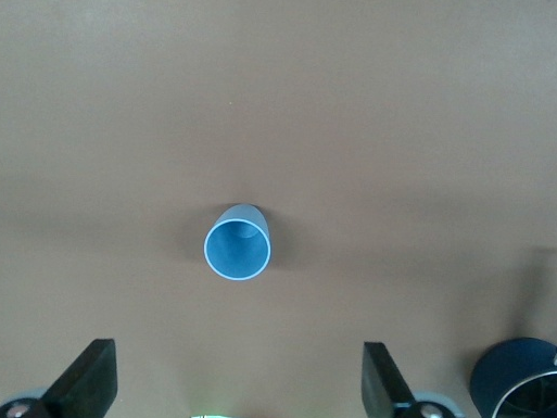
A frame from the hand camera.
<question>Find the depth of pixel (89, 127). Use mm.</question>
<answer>I'd estimate 558 millimetres.</answer>
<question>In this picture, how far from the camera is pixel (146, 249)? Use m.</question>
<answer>Its depth is about 0.611 metres.</answer>
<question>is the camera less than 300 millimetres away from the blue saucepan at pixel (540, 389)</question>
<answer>no</answer>
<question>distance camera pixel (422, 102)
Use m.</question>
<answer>0.546 metres or so.</answer>
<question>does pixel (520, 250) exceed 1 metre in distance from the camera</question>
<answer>no</answer>
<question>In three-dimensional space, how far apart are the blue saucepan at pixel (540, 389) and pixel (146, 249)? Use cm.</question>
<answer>Around 61.3 centimetres.</answer>
